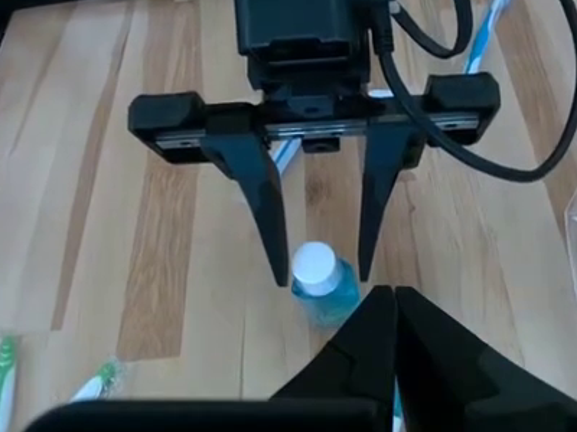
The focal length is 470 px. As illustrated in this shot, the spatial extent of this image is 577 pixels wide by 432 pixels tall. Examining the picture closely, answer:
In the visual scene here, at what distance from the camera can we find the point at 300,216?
0.350 meters

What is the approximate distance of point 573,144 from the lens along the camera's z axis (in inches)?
12.81

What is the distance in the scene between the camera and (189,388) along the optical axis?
0.307m

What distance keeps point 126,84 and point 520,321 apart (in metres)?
0.396

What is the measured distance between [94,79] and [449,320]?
0.470 m

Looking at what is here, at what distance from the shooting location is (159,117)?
0.229m

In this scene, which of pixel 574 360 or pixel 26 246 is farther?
pixel 26 246

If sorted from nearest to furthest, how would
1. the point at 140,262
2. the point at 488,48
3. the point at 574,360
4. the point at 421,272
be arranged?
the point at 574,360 < the point at 421,272 < the point at 140,262 < the point at 488,48

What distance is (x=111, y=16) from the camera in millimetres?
517

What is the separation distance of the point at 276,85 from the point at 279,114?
15 mm

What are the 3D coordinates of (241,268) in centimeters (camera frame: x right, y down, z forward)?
(-3.2, 3.8, 33.9)

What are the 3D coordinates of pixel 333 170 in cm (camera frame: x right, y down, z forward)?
(3.6, -3.5, 36.2)

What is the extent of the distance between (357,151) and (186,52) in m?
0.208

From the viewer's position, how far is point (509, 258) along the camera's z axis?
29.6 cm

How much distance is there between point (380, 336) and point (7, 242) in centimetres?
39.9

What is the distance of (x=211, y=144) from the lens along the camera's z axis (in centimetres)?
22.6

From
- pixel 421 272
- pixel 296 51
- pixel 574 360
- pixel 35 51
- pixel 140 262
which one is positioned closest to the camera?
pixel 296 51

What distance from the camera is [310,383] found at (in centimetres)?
6.1

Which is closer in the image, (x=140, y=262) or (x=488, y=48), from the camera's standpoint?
(x=140, y=262)

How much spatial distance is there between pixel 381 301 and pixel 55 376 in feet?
1.017

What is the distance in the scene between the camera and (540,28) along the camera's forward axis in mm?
387

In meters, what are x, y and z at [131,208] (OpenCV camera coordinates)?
(-0.122, -0.006, 0.388)
